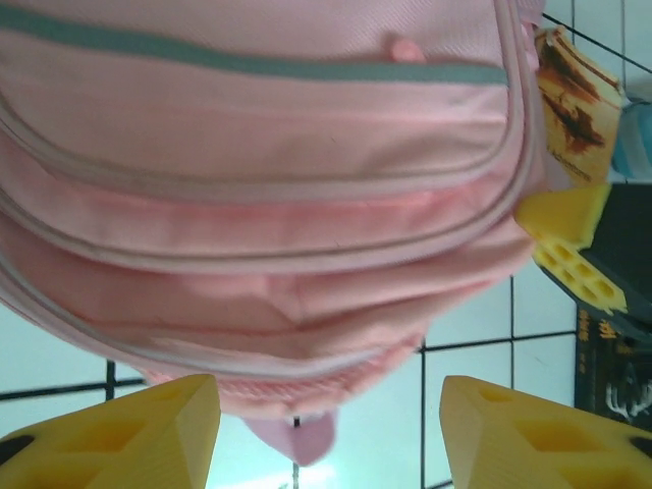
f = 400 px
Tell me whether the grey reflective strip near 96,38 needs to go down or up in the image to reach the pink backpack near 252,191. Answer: Down
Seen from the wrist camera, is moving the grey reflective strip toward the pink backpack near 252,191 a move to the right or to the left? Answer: Right
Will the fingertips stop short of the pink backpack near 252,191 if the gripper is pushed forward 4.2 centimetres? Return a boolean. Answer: True
